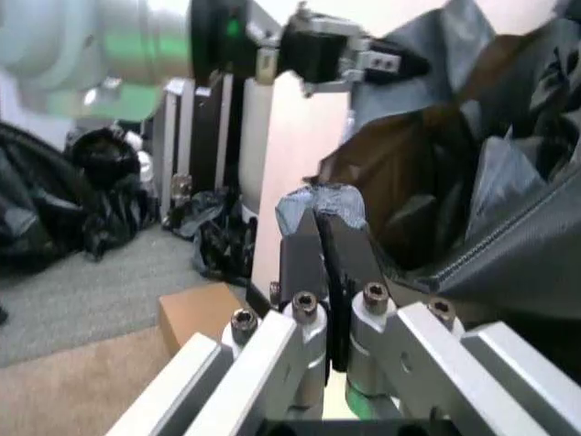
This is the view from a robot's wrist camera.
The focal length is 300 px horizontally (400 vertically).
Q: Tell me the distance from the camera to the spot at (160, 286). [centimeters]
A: It's 89.6 centimeters away.
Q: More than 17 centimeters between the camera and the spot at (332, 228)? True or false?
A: false
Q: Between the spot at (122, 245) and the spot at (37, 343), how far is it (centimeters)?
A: Looks like 42.7 centimeters.
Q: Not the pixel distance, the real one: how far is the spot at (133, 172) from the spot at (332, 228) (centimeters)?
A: My estimate is 122.4 centimeters.
